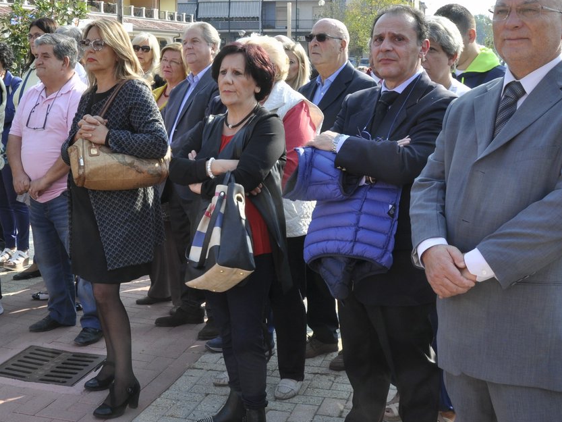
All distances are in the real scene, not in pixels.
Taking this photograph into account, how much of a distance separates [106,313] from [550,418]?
100 inches

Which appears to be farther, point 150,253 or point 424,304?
point 150,253

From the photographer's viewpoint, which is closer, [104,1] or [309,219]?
[309,219]

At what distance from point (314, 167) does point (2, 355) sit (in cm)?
311

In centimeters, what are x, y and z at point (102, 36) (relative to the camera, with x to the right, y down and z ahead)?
(-103, -101, 444)

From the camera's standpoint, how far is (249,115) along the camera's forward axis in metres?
4.20

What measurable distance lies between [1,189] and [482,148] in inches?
246

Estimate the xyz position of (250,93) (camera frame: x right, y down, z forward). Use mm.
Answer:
(-163, -627, 4184)

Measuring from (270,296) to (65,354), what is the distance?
5.75 feet

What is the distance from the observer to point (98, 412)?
447 centimetres

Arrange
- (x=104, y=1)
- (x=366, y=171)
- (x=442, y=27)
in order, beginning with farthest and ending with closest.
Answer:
(x=104, y=1), (x=442, y=27), (x=366, y=171)

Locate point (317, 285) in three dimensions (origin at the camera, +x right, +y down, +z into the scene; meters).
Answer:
(0.24, 0.52, 5.56)

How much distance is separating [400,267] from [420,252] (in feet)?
2.13

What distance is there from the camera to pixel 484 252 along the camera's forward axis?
2701mm

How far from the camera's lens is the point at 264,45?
180 inches

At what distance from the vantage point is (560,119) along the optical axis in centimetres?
269

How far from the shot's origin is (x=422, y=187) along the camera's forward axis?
3.13 m

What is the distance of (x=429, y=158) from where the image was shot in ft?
10.6

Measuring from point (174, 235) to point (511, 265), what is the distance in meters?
4.01

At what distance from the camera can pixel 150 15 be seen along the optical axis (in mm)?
49543

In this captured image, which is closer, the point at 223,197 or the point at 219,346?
the point at 223,197

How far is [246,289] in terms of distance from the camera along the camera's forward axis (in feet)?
13.5

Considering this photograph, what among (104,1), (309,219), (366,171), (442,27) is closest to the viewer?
(366,171)
